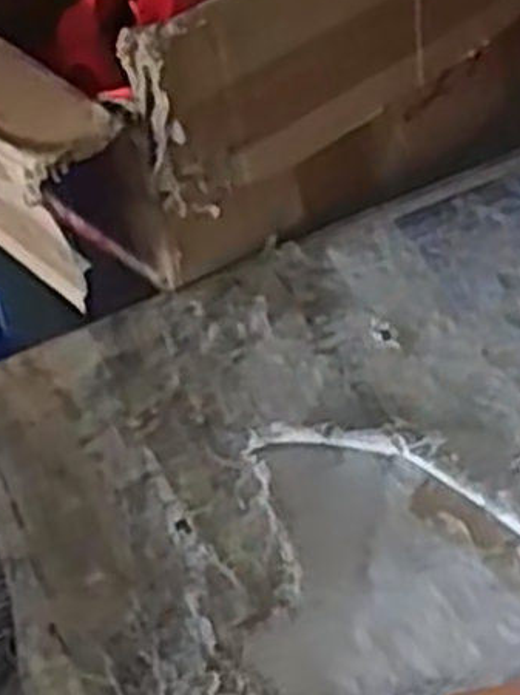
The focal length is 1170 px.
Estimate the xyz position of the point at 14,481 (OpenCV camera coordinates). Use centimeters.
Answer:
(-12.4, 6.7, 61.8)

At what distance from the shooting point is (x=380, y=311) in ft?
2.161

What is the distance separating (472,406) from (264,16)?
0.748ft

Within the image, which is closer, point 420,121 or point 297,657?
point 297,657

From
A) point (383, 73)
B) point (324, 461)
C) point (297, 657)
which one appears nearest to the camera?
point (297, 657)

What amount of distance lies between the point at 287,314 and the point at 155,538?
15.6 centimetres

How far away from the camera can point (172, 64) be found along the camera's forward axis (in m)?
0.568

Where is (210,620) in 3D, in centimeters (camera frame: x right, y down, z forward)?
(-2.1, 12.1, 54.1)

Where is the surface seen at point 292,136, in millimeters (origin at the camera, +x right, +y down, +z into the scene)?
(18, -118, 650)

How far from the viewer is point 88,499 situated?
603mm

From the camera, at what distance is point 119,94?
1.957 feet

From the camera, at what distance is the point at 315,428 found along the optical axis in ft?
1.985

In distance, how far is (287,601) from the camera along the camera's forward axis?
0.543 metres

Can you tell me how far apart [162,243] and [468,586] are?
0.266 meters

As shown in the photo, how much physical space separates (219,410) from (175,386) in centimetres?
3.2

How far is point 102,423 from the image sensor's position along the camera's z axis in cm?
63.7

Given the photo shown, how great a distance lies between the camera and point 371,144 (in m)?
0.704

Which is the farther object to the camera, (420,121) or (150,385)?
(420,121)

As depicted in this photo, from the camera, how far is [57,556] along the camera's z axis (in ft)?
1.912

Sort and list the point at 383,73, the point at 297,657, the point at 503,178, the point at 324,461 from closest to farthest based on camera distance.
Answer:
1. the point at 297,657
2. the point at 324,461
3. the point at 383,73
4. the point at 503,178

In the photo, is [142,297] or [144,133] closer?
[144,133]

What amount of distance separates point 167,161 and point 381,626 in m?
0.253

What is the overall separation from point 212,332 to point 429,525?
0.179 meters
